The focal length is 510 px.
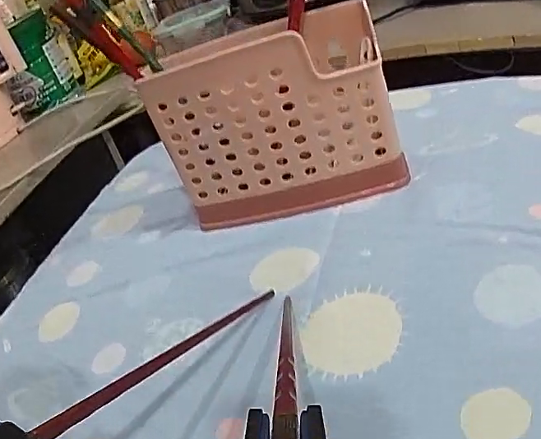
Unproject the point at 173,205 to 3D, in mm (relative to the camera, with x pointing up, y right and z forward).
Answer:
(15, -99, 513)

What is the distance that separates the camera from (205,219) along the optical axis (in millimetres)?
448

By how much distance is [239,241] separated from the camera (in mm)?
416

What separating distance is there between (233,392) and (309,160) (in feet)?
0.635

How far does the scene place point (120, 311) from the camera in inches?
15.33

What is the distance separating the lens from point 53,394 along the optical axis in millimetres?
333

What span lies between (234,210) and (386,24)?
46.0 cm

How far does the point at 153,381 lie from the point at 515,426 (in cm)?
22.1

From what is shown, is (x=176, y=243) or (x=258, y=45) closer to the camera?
(x=258, y=45)

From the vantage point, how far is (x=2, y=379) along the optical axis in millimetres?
368

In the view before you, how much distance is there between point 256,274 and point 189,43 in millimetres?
660

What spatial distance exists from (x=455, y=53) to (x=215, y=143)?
0.378 meters

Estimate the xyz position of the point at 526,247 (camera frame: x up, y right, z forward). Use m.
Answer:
(-0.013, 0.164, 0.298)

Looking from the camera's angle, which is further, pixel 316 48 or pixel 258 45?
pixel 316 48

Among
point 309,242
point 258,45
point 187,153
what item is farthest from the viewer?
point 187,153

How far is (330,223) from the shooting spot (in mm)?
392

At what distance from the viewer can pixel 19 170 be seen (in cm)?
60.1

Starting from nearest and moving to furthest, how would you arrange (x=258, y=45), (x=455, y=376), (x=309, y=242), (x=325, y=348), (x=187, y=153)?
(x=455, y=376) → (x=325, y=348) → (x=258, y=45) → (x=309, y=242) → (x=187, y=153)

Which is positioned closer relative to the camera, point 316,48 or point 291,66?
point 291,66

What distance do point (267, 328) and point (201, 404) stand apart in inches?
2.61

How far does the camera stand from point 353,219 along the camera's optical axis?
385mm

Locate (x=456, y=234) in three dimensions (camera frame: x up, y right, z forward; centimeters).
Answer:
(-0.8, 12.6, 33.0)

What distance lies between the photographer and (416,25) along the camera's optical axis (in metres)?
0.692
